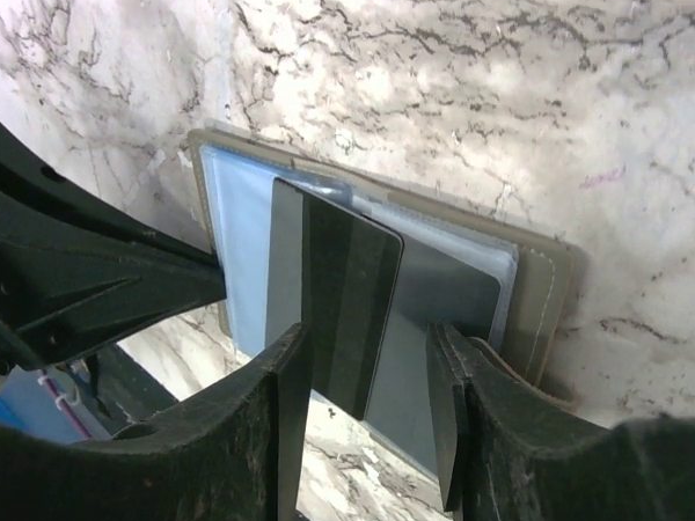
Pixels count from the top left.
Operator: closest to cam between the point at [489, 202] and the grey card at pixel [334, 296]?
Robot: point at [489, 202]
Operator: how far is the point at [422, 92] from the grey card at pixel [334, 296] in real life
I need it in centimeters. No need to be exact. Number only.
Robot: 8
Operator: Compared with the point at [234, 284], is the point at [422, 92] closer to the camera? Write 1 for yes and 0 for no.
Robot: 1
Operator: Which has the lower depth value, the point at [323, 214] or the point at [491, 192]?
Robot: point at [491, 192]
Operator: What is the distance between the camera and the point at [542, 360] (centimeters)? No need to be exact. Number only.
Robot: 14
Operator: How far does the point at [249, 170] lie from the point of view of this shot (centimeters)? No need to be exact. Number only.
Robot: 19
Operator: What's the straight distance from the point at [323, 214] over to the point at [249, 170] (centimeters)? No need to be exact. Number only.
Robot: 4
